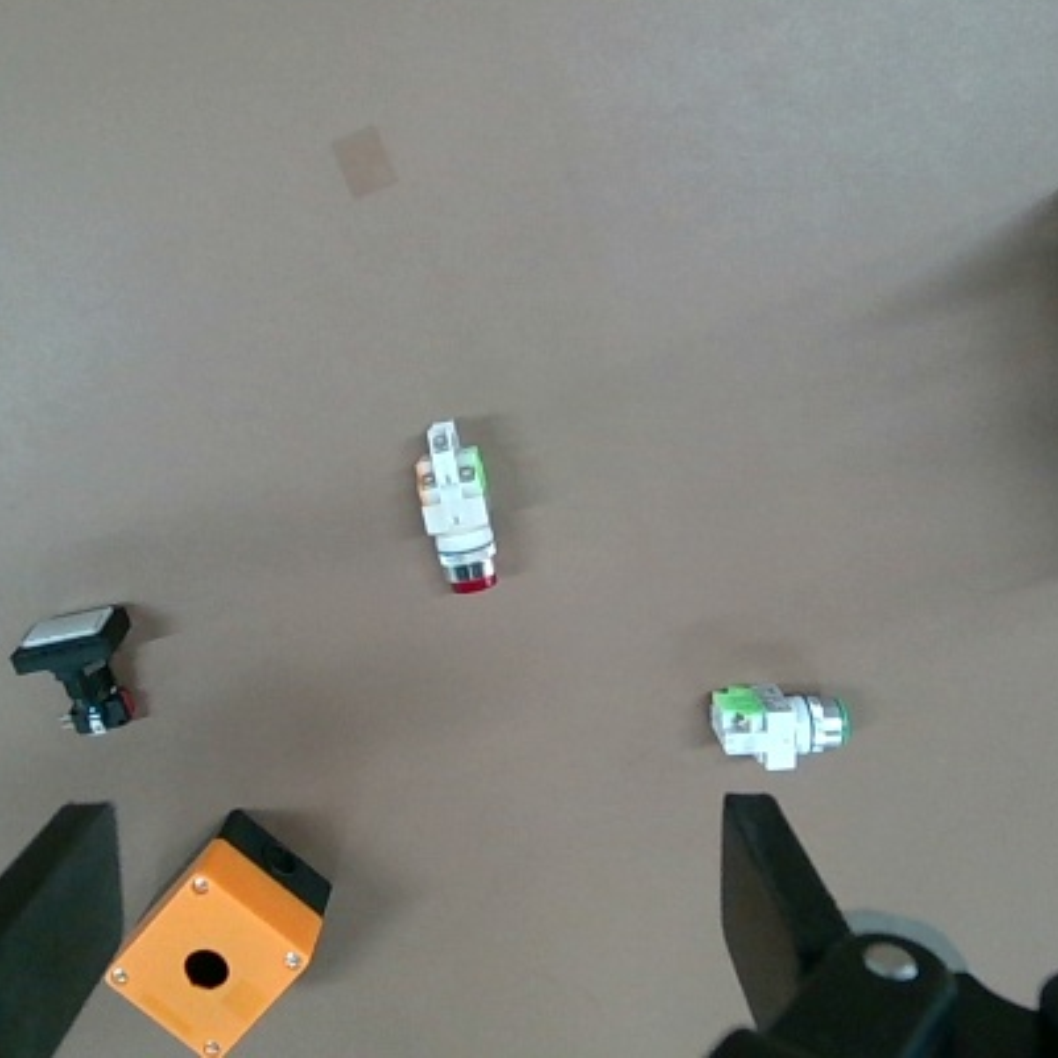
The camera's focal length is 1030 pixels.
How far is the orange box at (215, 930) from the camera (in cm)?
49.8
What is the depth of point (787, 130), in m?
0.490
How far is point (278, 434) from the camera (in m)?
0.519
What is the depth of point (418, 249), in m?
0.503
